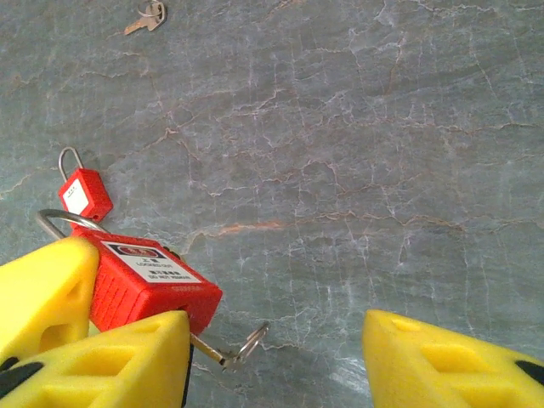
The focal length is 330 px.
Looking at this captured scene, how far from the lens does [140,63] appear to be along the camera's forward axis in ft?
1.008

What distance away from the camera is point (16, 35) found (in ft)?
1.344

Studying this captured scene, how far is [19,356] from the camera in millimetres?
87

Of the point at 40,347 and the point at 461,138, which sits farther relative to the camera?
the point at 461,138

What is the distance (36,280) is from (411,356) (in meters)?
0.102

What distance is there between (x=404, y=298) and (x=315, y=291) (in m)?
0.055

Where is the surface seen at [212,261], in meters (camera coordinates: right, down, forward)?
(-0.049, 0.047, 0.257)

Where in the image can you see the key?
(216, 354)

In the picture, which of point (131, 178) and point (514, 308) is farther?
point (131, 178)

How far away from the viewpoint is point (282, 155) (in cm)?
23.6

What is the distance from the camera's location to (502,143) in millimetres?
178

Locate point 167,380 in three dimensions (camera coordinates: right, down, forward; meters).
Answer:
(-0.025, 0.041, 0.075)

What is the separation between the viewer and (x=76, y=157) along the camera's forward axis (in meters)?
0.322

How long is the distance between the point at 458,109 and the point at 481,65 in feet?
0.087

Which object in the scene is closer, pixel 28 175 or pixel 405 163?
pixel 405 163

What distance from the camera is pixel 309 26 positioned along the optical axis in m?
0.233

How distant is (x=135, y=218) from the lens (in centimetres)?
29.7

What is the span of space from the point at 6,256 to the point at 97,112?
215 mm
